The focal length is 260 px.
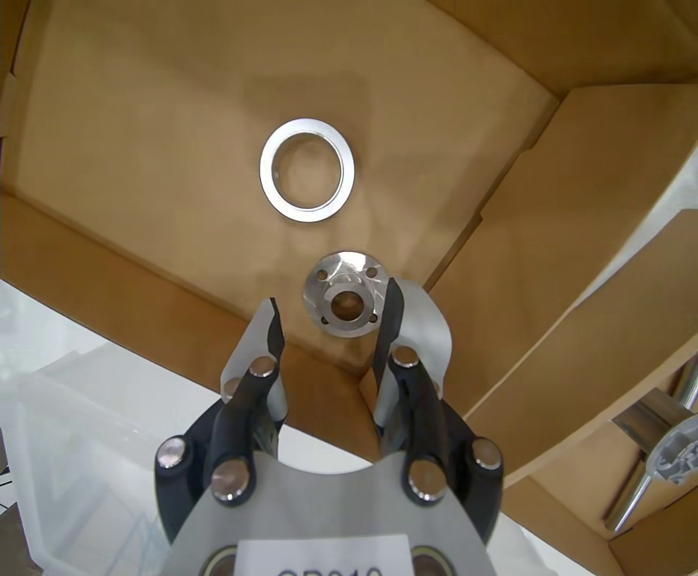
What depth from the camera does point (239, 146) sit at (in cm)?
15.5

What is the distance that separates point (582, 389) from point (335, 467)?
8.08 inches

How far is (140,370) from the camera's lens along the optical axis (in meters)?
0.217

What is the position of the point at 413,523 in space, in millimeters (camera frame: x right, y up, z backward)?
(14, -48, -50)

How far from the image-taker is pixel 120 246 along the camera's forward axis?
17.2 cm

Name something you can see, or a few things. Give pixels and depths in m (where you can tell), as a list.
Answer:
- flanged disc [343,303]: 0.178 m
- ring [308,170]

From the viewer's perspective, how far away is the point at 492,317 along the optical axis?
0.132 m

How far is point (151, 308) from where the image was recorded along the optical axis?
0.147 meters

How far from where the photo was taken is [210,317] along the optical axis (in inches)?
6.64

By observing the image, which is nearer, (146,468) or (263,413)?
(263,413)

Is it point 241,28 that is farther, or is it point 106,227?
point 106,227

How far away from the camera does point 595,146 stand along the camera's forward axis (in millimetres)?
113

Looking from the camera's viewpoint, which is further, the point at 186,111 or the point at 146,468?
the point at 146,468

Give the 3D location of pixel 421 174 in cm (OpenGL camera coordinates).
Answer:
(4.7, 6.4, -15.5)

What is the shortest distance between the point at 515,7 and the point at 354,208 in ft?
0.380

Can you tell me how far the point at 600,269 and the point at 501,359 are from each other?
0.055 meters

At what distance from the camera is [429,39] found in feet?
0.433

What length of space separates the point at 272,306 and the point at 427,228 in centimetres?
10.7
